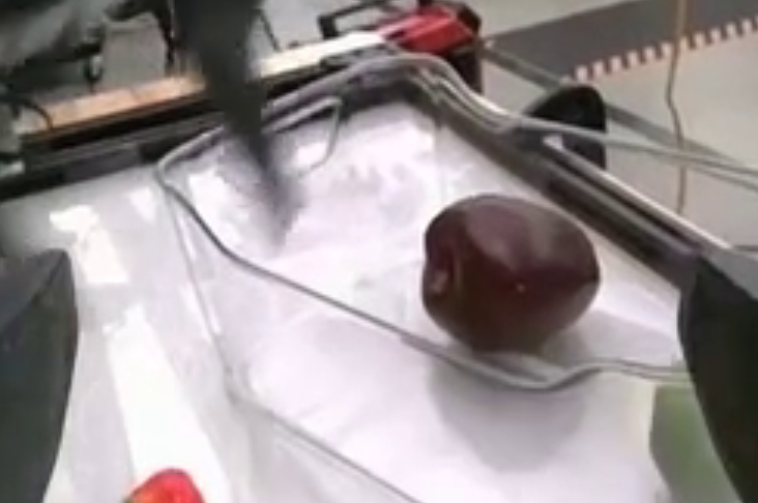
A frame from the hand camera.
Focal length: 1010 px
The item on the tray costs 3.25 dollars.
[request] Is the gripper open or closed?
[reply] Open
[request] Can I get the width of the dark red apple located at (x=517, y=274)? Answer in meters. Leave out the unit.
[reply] 0.071
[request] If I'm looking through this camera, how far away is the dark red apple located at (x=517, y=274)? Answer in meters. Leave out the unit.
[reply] 0.409
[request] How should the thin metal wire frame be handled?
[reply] Grip gently, without bending the wire
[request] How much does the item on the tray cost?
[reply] 3.25 dollars
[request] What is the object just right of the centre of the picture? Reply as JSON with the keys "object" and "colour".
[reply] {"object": "round, shiny fruit-like object", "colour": "dark red"}
